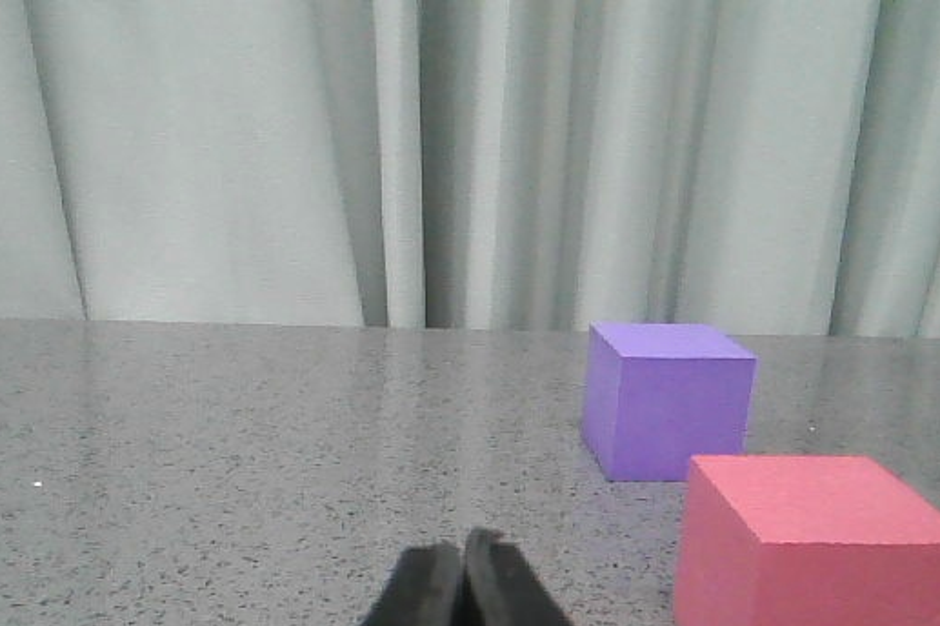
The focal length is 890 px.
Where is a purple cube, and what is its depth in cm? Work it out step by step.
Location: (668, 386)
Opposite edges: (586, 400), (748, 404)
Size in the image = sqrt((748 - 586)^2 + (404 - 400)^2) = 162 px
Actual size: about 7.7 cm
Distance = focal length * actual size / size in the image = 890 * 7.7 / 162 = 42.3 cm
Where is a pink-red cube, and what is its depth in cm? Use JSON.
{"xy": [826, 581], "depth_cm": 23.6}
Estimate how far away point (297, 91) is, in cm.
60.6
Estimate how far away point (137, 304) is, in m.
0.649
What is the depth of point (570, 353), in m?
0.609
